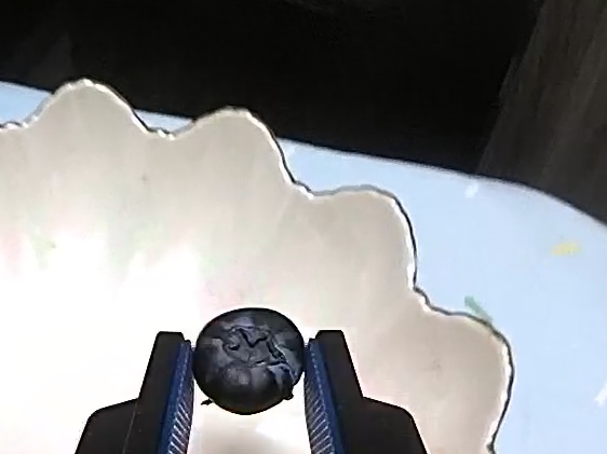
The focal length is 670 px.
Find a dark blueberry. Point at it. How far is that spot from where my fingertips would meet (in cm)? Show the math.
Where the fingertips would meet: pixel (254, 355), depth ≈ 12.9 cm
Dark blueberry: pixel (246, 358), depth ≈ 11.9 cm
Ahead = object depth - fingertip depth = 11.9 - 12.9 = -1.0 cm
Right of the fingertips ≈ -0.2 cm
Down from the fingertips ≈ -0.2 cm
Distance = √(ahead² + right² + down²) = √((-1.0)² + (-0.2)² + (-0.2)²) = 1.0 cm
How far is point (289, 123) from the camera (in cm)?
53.1
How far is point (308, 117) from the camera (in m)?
0.522
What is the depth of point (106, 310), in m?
0.251
